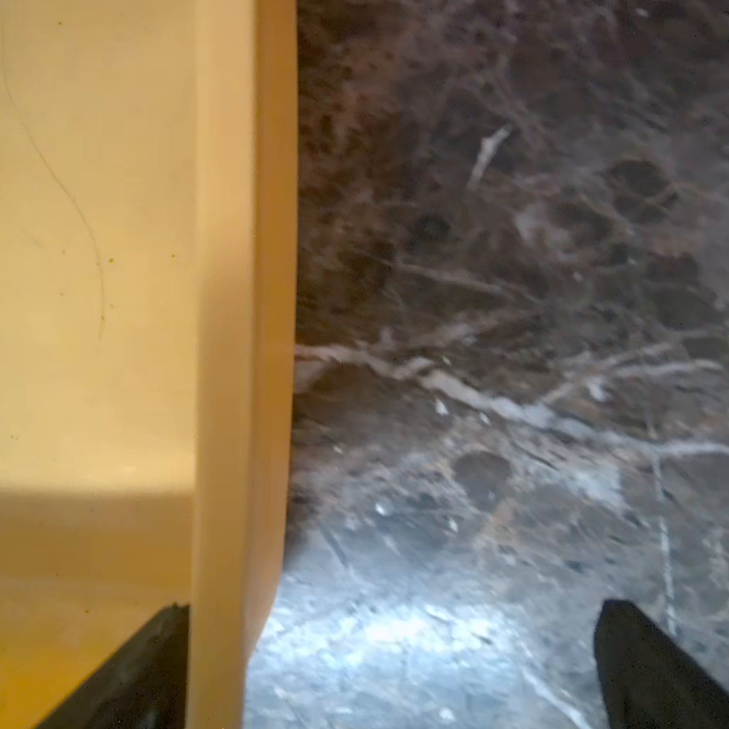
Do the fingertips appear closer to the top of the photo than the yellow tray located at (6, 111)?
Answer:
No.
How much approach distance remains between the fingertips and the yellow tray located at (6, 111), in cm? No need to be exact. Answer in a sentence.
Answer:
Along the tool axis, the yellow tray located at (6, 111) sits beyond the tool tip by 9 centimeters.
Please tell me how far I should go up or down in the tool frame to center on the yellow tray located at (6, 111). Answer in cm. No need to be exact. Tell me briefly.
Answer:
It's 9 centimeters up in the gripper's frame.
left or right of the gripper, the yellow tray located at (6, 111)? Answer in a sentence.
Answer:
From the hand's current position, the yellow tray located at (6, 111) is to the left.
